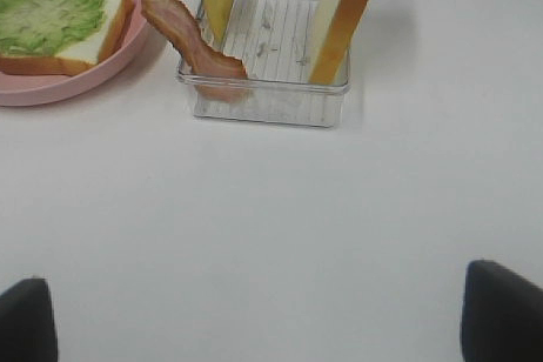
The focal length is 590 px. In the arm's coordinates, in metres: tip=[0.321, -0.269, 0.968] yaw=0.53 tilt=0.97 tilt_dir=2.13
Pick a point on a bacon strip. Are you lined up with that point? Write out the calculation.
Bacon strip: pixel (163, 11)
Going straight down, the gripper lands: below the picture
Error right in the picture: about -0.063 m
Error up in the picture: about 0.296 m
Picture right, in the arm's axes = (cos(yaw), sin(yaw)) = (cos(0.53), sin(0.53)) = (0.863, 0.506)
Picture up, in the arm's axes = (-sin(yaw), cos(yaw)) = (-0.506, 0.863)
Move = error right * picture right + error up * picture up = -0.063 * (0.863, 0.506) + 0.296 * (-0.506, 0.863) = (-0.204, 0.224) m
Goal = tip + move = (0.321, -0.269) + (-0.204, 0.224) = (0.117, -0.045) m
Distance to move = sqrt((-0.204)^2 + 0.224^2) = 0.303 m
Lined up (within 0.02 m)? 0.303 >= 0.02, so no
